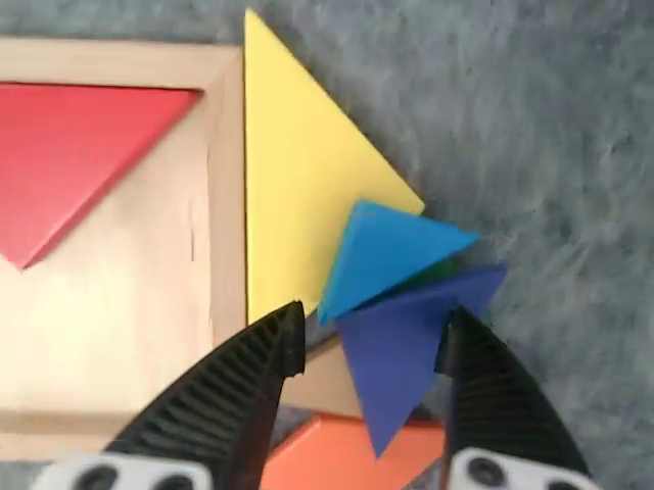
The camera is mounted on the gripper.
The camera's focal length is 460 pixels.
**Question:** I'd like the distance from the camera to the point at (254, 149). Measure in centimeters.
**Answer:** 13.0cm

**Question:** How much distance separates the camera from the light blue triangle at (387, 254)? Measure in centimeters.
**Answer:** 12.8cm

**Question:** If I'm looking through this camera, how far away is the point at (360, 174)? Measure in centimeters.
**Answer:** 13.2cm

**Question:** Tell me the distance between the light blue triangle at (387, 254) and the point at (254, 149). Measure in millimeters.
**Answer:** 47mm

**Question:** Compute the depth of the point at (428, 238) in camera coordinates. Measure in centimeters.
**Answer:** 12.6cm

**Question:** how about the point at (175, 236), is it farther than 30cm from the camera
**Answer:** no

